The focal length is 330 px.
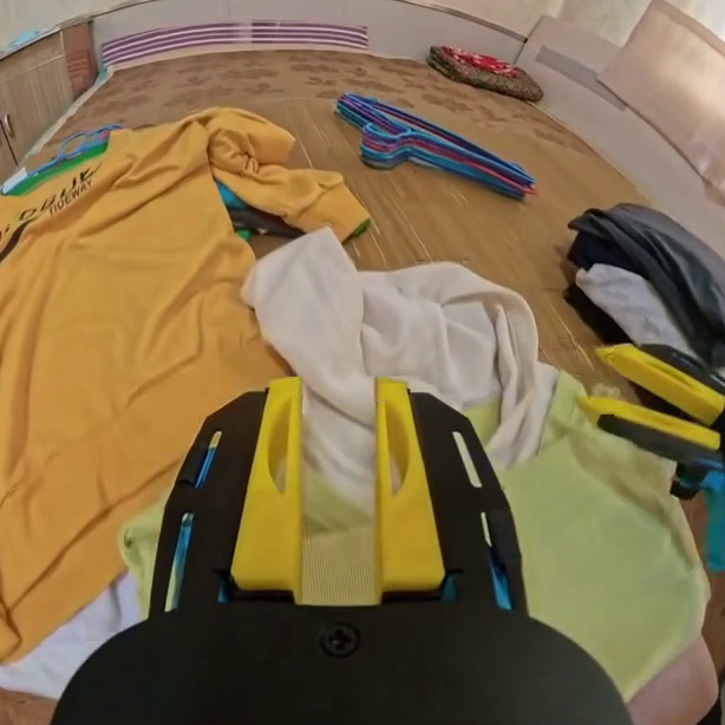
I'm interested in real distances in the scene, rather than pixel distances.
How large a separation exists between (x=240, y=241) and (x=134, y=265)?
11.0 cm

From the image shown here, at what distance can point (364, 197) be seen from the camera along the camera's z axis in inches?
18.38

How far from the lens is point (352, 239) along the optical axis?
0.41 meters

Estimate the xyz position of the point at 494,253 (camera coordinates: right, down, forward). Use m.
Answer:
(0.193, -0.162, 0.456)

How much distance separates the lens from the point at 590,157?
103.8 centimetres

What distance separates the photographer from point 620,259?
37.2 centimetres

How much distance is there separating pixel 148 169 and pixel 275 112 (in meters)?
0.52

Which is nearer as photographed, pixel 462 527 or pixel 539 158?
pixel 462 527

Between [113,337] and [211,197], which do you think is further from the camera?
[211,197]

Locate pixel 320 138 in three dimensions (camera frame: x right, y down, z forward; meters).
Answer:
(-0.079, -0.439, 0.569)

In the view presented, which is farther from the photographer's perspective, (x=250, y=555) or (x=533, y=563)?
(x=533, y=563)

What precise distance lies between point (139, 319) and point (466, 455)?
249 millimetres

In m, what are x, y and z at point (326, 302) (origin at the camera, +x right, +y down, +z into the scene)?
(-0.028, -0.047, 0.258)

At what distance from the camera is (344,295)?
26.3cm

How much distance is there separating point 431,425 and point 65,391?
0.28 m

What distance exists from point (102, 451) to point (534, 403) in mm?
361

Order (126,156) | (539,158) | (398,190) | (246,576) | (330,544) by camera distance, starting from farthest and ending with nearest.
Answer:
(539,158) → (398,190) → (126,156) → (330,544) → (246,576)

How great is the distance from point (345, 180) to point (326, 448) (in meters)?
0.43

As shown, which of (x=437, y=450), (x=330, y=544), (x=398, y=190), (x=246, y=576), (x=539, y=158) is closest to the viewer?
(x=246, y=576)

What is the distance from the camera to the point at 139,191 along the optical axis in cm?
28.0

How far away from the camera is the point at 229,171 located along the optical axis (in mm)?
354

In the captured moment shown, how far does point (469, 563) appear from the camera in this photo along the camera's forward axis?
61mm

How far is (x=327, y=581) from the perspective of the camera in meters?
0.18
